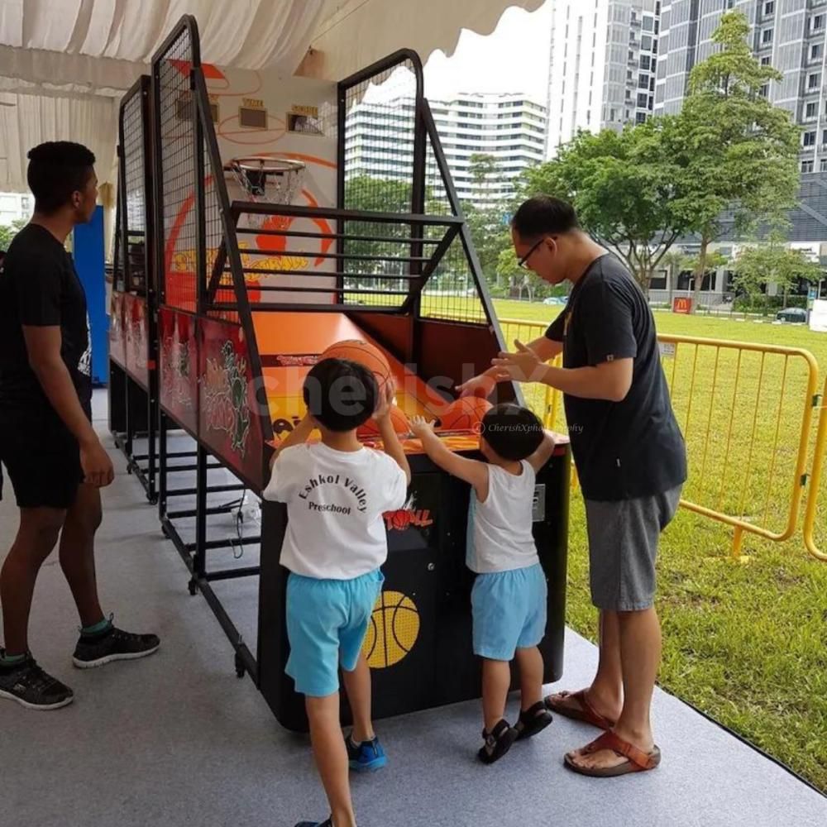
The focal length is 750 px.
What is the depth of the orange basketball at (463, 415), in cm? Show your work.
Opposite edges: (434, 425), (491, 405)
Physical size ≈ 20.5 cm
Size in pixels = √((491 - 434)² + (425 - 405)²) = 60 px
Depth = focal length × physical size / size in pixels = 750 × 20.5 / 60 = 256.2 cm
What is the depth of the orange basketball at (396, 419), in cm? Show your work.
Opposite edges: (359, 439), (404, 412)
Physical size ≈ 16.4 cm
Size in pixels = √((404 - 359)² + (439 - 412)²) = 52 px
Depth = focal length × physical size / size in pixels = 750 × 16.4 / 52 = 236.5 cm
